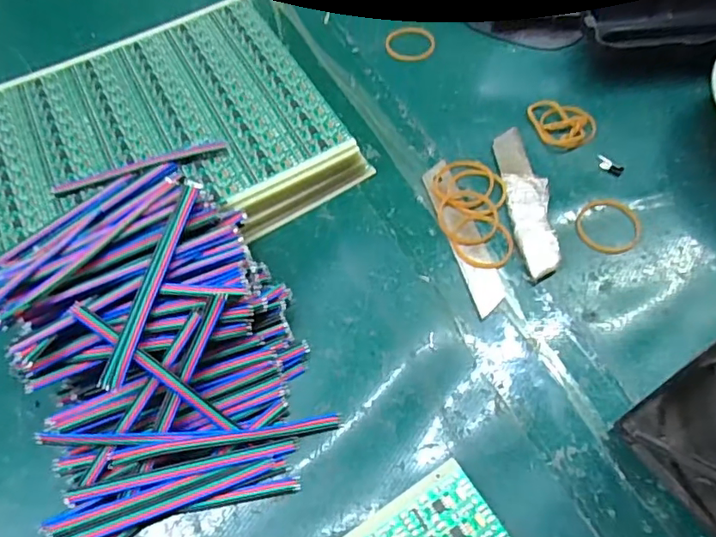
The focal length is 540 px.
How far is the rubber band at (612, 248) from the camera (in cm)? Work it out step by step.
Endpoints: (574, 227), (642, 227)
True size: about 3.6 cm
Apparent size = 642 - 574 = 68 px
Depth = focal length * true size / apparent size = 540 * 3.6 / 68 = 28.6 cm
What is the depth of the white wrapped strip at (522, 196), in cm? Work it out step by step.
Endpoints: (511, 127), (547, 275)
True size: about 8.3 cm
Apparent size = sqrt((547 - 511)^2 + (275 - 127)^2) = 152 px
Depth = focal length * true size / apparent size = 540 * 8.3 / 152 = 29.5 cm
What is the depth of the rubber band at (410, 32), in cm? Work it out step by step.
Endpoints: (384, 44), (436, 44)
True size: about 3.5 cm
Apparent size = 436 - 384 = 52 px
Depth = focal length * true size / apparent size = 540 * 3.5 / 52 = 36.3 cm
